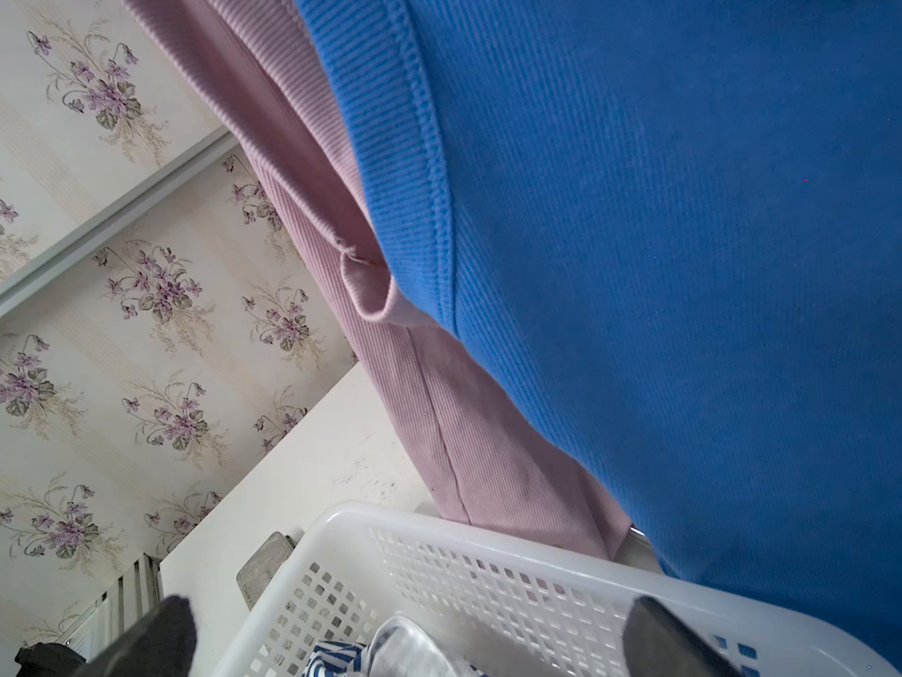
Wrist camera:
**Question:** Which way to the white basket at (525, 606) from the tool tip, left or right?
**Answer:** right

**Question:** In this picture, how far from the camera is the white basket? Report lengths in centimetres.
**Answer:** around 26.9 cm

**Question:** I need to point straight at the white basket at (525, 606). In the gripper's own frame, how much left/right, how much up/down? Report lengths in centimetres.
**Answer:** right 7.5 cm, down 15.3 cm

